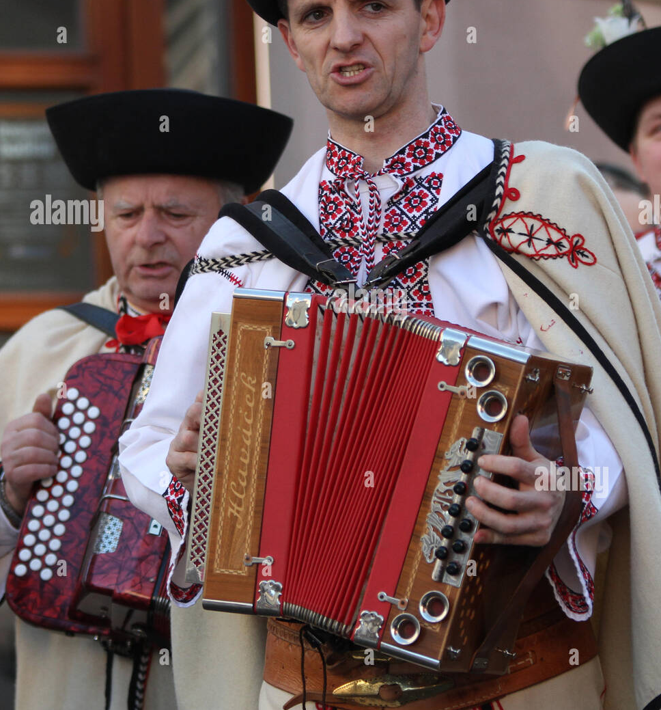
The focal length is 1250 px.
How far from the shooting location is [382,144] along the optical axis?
2583 millimetres

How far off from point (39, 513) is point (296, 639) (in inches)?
39.3

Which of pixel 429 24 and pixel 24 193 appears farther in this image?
pixel 24 193

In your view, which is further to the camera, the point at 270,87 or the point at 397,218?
the point at 270,87

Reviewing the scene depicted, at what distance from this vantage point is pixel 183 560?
103 inches

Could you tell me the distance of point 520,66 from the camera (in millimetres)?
4936

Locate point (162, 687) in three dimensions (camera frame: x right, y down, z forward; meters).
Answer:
(-0.44, 0.86, 3.28)

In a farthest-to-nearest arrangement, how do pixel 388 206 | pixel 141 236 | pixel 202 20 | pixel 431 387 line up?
pixel 202 20 > pixel 141 236 > pixel 388 206 > pixel 431 387

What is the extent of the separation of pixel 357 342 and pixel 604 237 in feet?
1.98

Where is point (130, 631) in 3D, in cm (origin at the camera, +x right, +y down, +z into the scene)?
(-49, 68, 310)

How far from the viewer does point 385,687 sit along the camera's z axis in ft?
7.68

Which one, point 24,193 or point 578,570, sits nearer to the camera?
point 578,570

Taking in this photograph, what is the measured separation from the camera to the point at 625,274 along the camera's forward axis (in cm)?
252

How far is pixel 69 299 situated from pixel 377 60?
9.85ft

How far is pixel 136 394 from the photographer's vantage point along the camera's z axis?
3221 mm

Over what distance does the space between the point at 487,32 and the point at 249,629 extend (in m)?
2.94

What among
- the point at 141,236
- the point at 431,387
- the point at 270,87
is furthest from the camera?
the point at 270,87

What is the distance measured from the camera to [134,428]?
272cm

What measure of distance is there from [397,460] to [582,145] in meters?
3.26

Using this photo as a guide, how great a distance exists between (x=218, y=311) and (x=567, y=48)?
10.0 feet

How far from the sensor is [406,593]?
2.15 metres

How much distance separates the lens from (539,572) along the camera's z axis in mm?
2197

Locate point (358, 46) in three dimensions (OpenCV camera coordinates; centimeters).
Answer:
(5, -61, 245)
